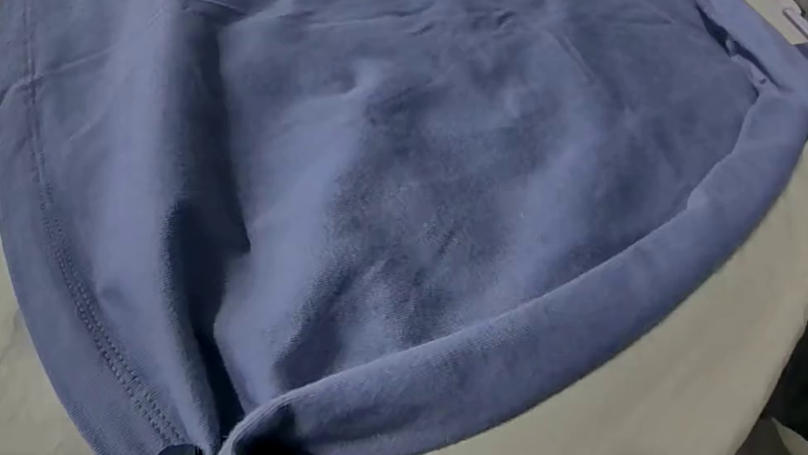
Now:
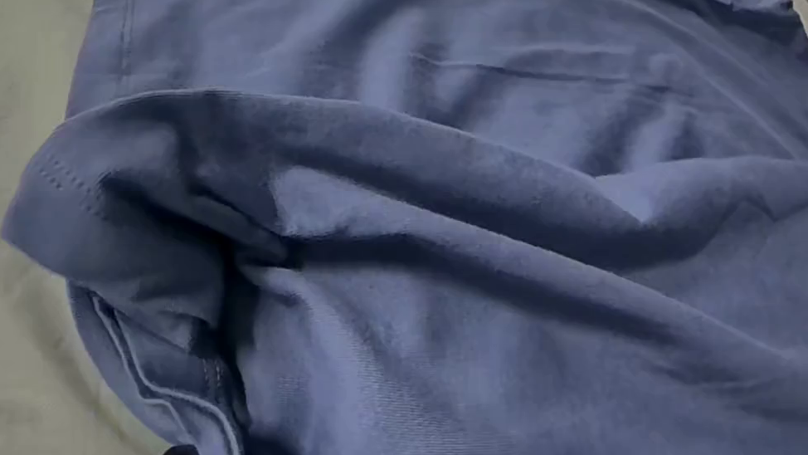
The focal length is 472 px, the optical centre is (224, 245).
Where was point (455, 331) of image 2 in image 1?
[216, 1]
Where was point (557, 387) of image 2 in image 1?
[282, 8]
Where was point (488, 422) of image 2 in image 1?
[238, 21]
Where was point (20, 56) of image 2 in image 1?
out of view
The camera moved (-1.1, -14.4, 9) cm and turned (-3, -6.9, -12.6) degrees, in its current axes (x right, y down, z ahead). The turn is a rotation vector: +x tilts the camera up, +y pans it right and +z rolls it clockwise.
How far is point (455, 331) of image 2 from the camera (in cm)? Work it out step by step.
In image 1: (216, 1)
Lens distortion: too large to triangulate
Estimated depth ≈ 10.8 cm
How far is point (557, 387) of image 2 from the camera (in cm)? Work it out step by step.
In image 1: (282, 8)
Lens distortion: too large to triangulate
Estimated depth ≈ 9.7 cm
